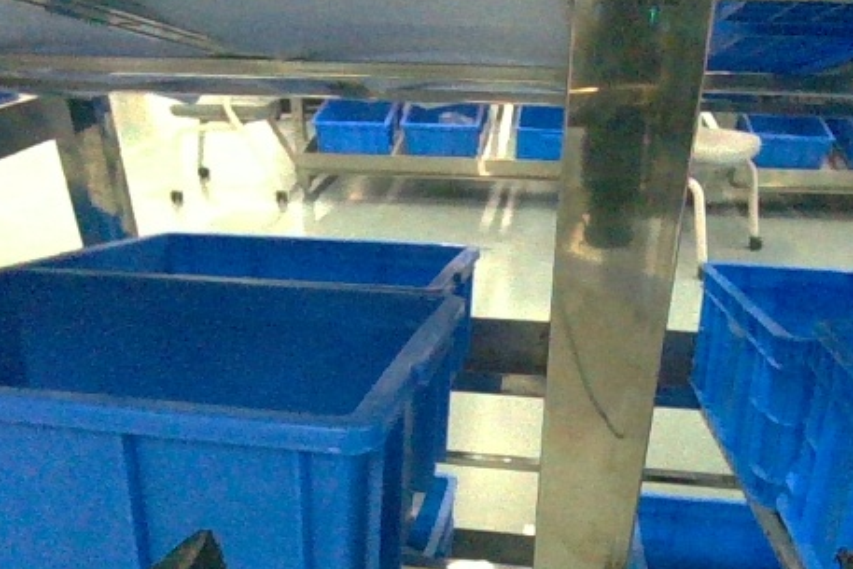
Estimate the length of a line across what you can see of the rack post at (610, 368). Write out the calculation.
Actual size ≈ 3.8 cm
Edges: (547, 358), (656, 376)
Size in the image = sqrt((656 - 547)^2 + (376 - 358)^2) = 110 px
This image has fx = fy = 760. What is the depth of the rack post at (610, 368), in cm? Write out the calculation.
Depth = focal length * actual size / size in the image = 760 * 3.8 / 110 = 26.3 cm
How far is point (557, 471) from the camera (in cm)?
28.1
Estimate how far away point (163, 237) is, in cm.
108.8
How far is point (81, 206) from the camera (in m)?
1.081
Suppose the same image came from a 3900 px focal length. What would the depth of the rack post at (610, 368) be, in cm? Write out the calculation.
Depth = focal length * actual size / size in the image = 3900 * 3.8 / 110 = 134.7 cm
